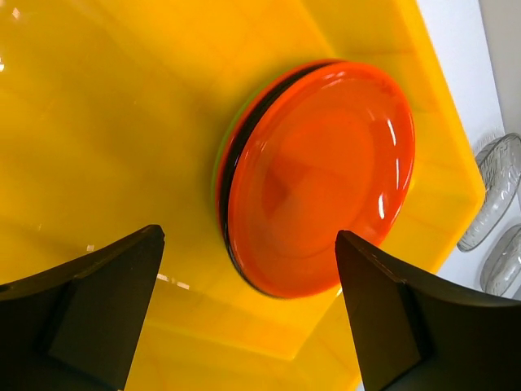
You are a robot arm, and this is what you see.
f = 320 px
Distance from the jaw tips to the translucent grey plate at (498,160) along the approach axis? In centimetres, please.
21.3
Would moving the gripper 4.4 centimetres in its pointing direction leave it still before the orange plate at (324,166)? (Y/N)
Y
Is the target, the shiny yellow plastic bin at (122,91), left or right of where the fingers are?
left
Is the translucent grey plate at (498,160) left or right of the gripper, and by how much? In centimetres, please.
right: 30.6
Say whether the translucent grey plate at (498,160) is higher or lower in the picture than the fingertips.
higher
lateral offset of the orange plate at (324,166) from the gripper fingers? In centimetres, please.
right: 4.7
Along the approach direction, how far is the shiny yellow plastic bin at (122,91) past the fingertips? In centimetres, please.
5.4
